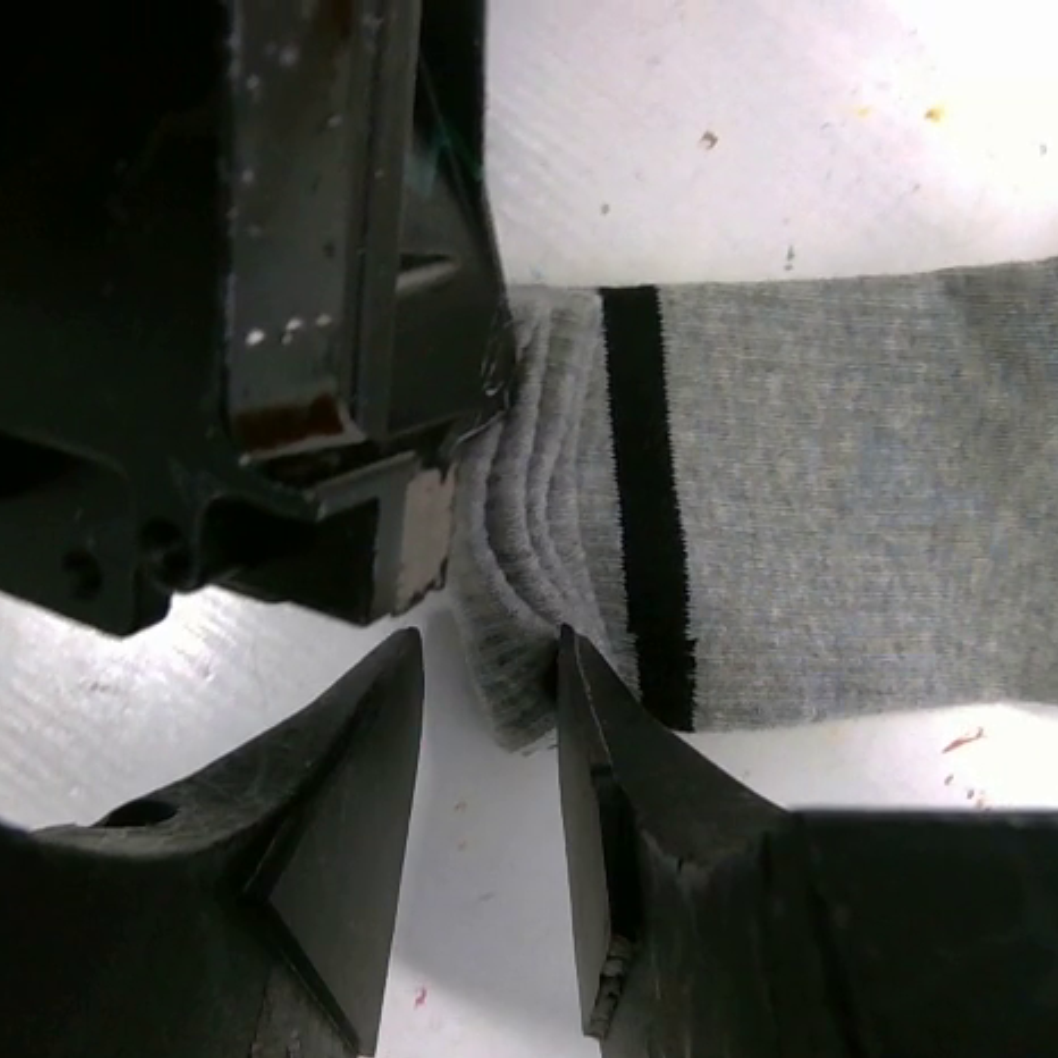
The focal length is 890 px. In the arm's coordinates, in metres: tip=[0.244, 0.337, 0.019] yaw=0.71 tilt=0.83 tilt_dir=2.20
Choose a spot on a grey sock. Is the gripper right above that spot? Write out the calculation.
Grey sock: at (941, 486)
Going straight down, the gripper lands at: (485, 646)
Gap right in the image: about 0.085 m
Gap up in the image: about 0.027 m
Image right, in the arm's axes = (cos(yaw), sin(yaw)) = (cos(0.71), sin(0.71)) = (0.758, 0.652)
Image up, in the arm's axes = (-sin(yaw), cos(yaw)) = (-0.652, 0.758)
Move = gap right * image right + gap up * image up = 0.085 * (0.758, 0.652) + 0.027 * (-0.652, 0.758) = (0.047, 0.076) m
Goal = tip + move = (0.244, 0.337) + (0.047, 0.076) = (0.291, 0.413) m
Length of the move = sqrt(0.047^2 + 0.076^2) = 0.089 m
Lined up (within 0.02 m)? 0.089 >= 0.02, so no
